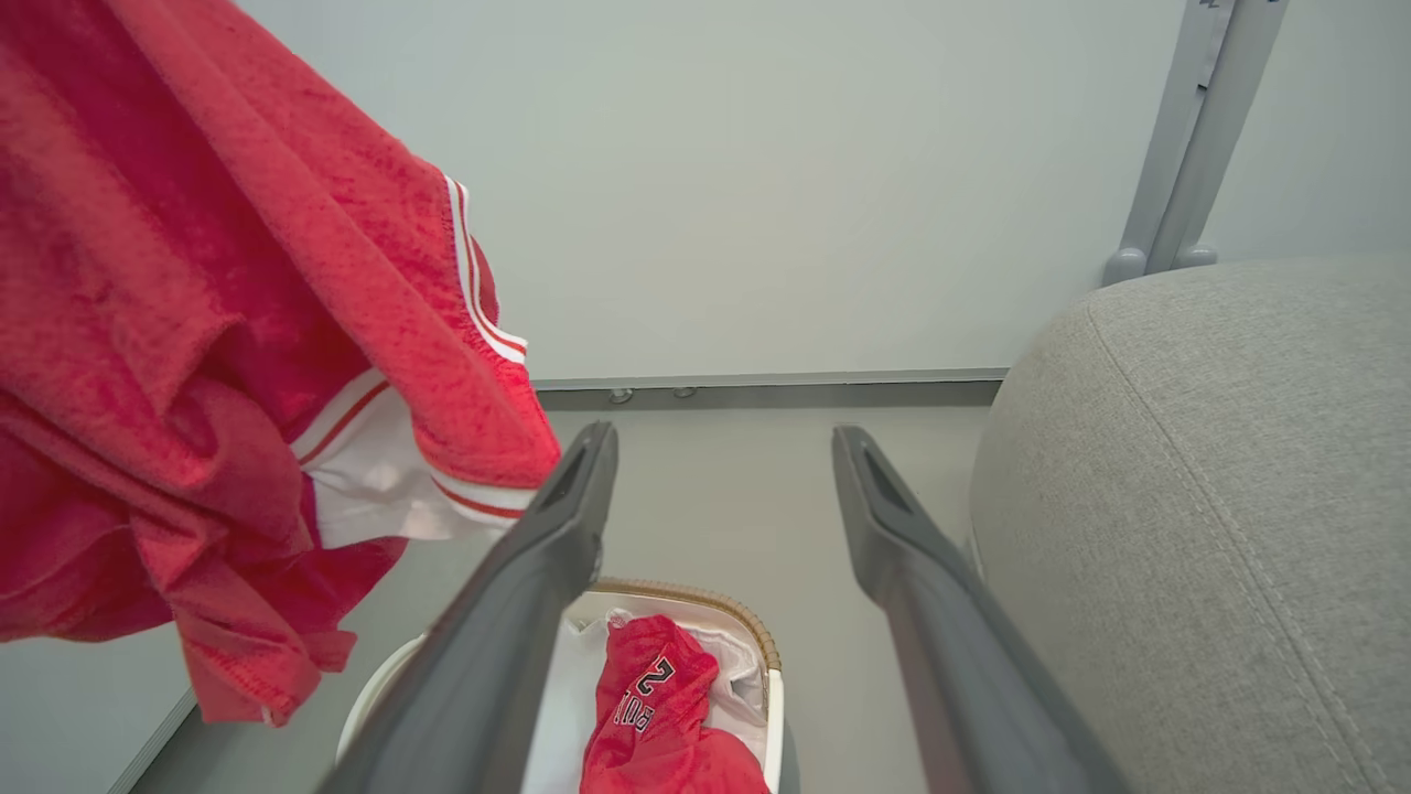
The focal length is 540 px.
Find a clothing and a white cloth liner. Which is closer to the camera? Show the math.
Clothing: at (271, 409), depth ≈ 17.0 cm
White cloth liner: at (566, 723), depth ≈ 45.5 cm
Compare the depths: 17.0 < 45.5
Answer: clothing
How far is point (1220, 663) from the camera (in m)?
0.192
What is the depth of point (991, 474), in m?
0.421
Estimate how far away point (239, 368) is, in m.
0.161
